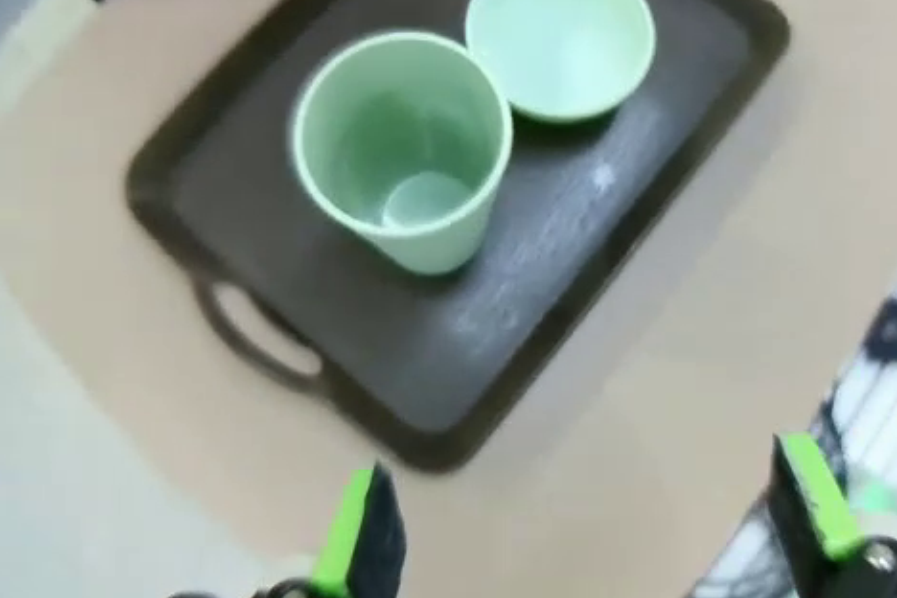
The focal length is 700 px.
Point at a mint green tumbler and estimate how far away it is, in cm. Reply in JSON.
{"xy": [403, 152], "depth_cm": 39.1}
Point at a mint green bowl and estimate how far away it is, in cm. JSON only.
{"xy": [560, 35], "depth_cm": 41.2}
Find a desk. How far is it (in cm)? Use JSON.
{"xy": [677, 326], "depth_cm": 42.5}
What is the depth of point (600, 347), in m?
0.419
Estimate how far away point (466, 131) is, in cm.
35.0
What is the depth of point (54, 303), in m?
0.397
